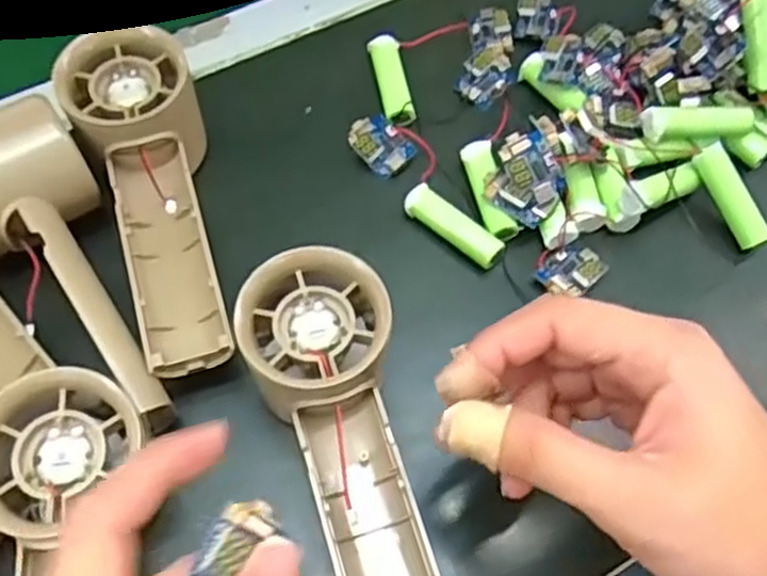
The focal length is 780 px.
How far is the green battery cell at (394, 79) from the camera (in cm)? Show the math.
Edges: (379, 35), (404, 125)
Physical size ≈ 4.7 cm
Apparent size = sqrt((404 - 379)^2 + (125 - 35)^2) = 93 px
Distance = focal length * physical size / apparent size = 780 * 4.7 / 93 = 39.4 cm
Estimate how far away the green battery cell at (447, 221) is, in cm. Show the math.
Edges: (408, 192), (495, 259)
Physical size ≈ 5.0 cm
Apparent size = sqrt((495 - 408)^2 + (259 - 192)^2) = 110 px
Distance = focal length * physical size / apparent size = 780 * 5.0 / 110 = 35.5 cm
